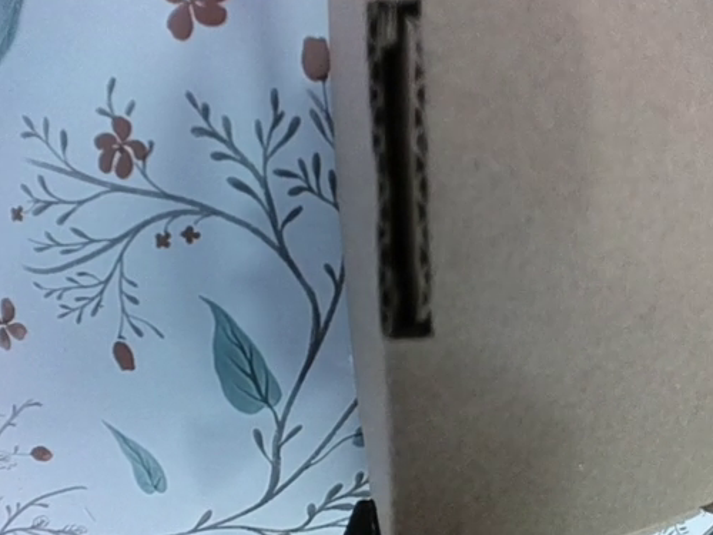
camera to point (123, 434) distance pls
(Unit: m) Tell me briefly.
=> In this image, the depth of point (123, 434) is roughly 0.117m.
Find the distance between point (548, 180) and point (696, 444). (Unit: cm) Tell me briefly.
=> Point (696, 444) lies at a distance from point (548, 180) of about 4.4cm.
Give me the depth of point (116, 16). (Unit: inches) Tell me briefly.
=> Along the camera's viewing axis, point (116, 16) is 3.4in out.
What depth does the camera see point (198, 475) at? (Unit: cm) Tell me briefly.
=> From where the picture was taken, point (198, 475) is about 12.3cm away.
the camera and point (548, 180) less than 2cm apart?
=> no
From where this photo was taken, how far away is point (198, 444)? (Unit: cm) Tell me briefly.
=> Point (198, 444) lies at roughly 12.0cm from the camera.
